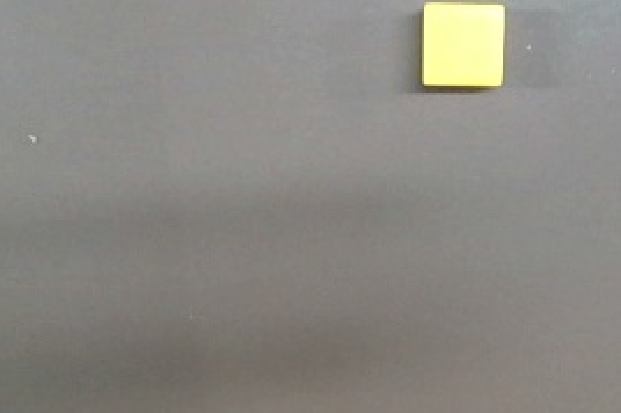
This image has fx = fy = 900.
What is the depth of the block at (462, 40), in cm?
54.2
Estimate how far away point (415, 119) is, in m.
0.61
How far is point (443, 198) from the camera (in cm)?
62.0
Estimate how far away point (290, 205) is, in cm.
62.5
